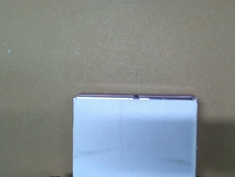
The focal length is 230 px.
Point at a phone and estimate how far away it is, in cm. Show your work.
Location: (135, 164)
Edges: (72, 166), (195, 168)
Span in the image = √((195 - 72)² + (168 - 166)²) = 123 px
Actual span ≈ 7.2 cm
Depth = focal length × actual span / span in the image = 230 × 7.2 / 123 = 13.5 cm
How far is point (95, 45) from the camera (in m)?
0.154
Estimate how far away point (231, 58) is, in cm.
14.4
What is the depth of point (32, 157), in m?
0.161
